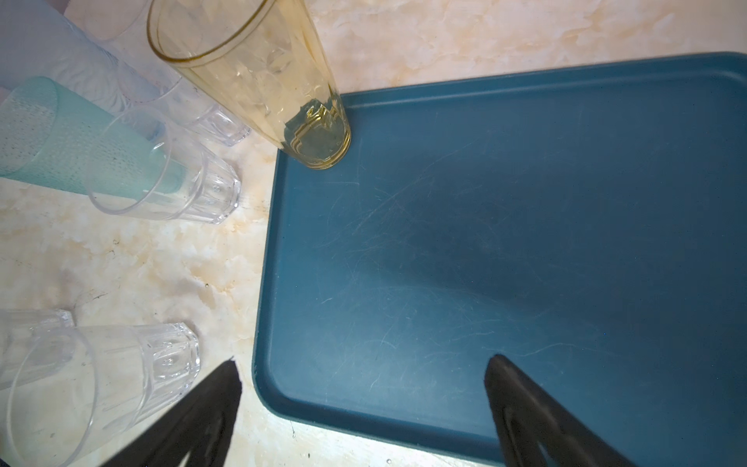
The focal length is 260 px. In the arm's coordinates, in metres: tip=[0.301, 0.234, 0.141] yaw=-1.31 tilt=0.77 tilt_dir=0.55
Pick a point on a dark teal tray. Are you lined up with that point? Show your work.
Dark teal tray: at (484, 242)
Where the gripper would land if it went straight down: (400, 329)
Error right in the image ≈ 0.069 m
Error up in the image ≈ 0.062 m
Image right, in the arm's axes = (cos(yaw), sin(yaw)) = (cos(-1.31), sin(-1.31)) = (0.258, -0.966)
Image up, in the arm's axes = (-sin(yaw), cos(yaw)) = (0.966, 0.258)
Move = error right × image right + error up × image up = 0.069 × (0.258, -0.966) + 0.062 × (0.966, 0.258) = (0.078, -0.051) m
New position = tip + move = (0.301, 0.234) + (0.078, -0.051) = (0.379, 0.183) m
Distance to move = √(0.078² + (-0.051)²) = 0.093 m
Lined up (within 0.02 m)? 0.093 ≥ 0.02, so no
